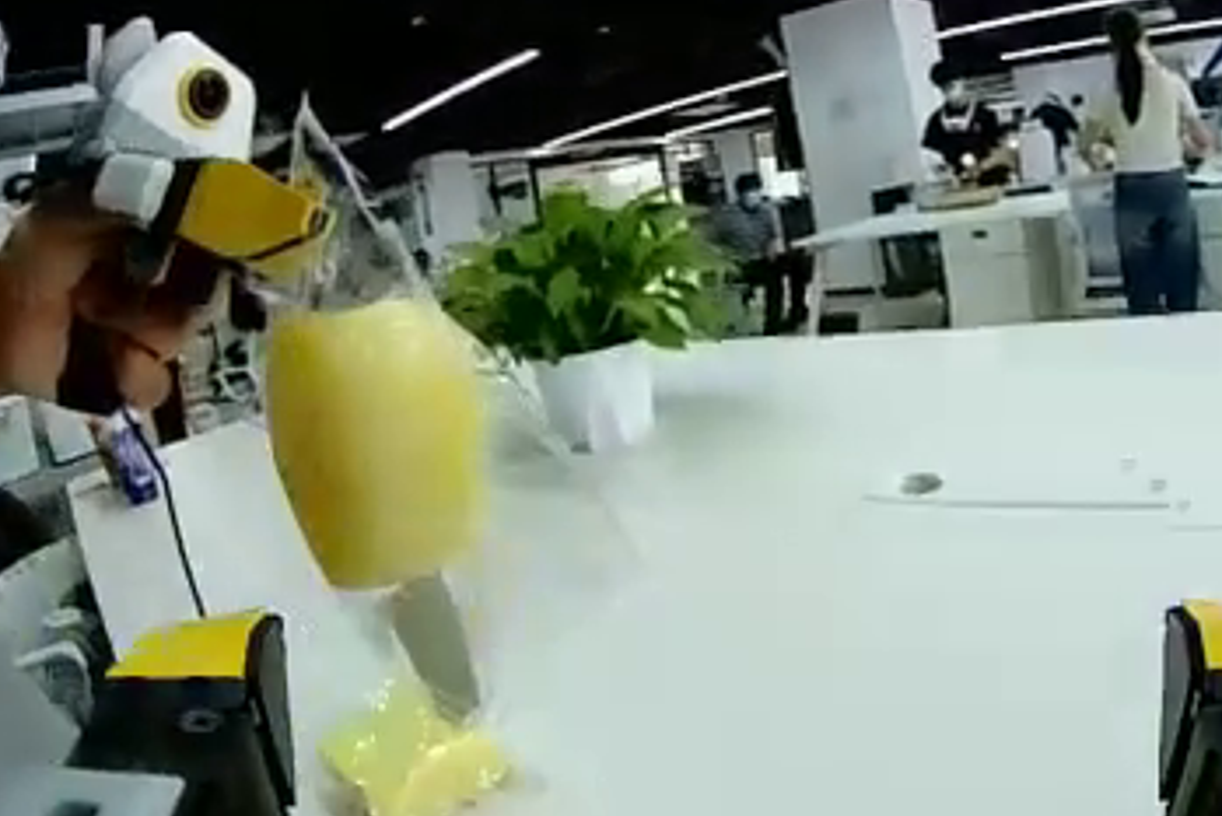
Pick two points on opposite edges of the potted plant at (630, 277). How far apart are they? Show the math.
True span ≈ 26.7 cm
Opposite edges: (532, 366), (689, 225)
Apparent span = √((689 - 532)² + (366 - 225)²) = 211 px
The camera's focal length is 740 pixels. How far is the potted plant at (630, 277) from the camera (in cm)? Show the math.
Distance = focal length · true span / apparent span = 740 · 26.7 / 211 = 93.6 cm
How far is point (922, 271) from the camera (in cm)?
429.4
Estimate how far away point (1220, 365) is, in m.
0.786
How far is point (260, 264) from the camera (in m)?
0.180
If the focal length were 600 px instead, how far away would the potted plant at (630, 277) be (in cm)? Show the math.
Distance = focal length · true span / apparent span = 600 · 26.7 / 211 = 75.9 cm
